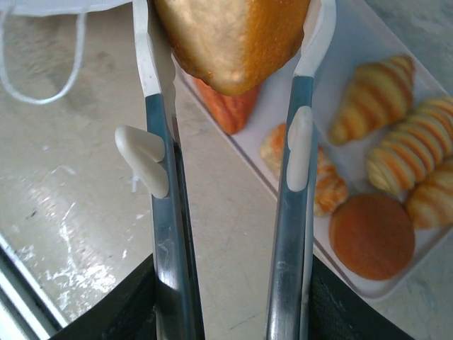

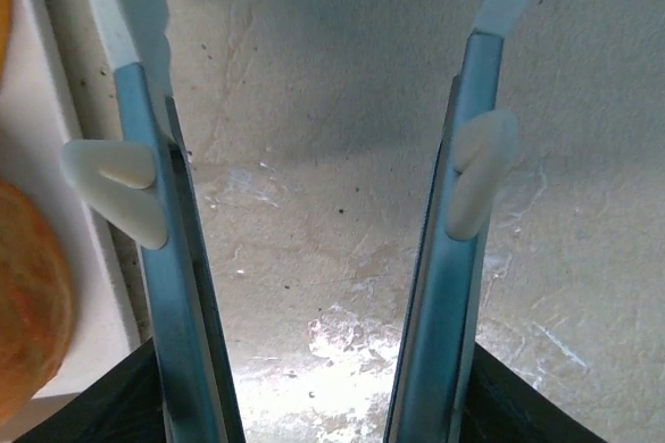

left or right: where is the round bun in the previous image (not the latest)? Right.
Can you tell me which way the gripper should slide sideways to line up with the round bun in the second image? Left.
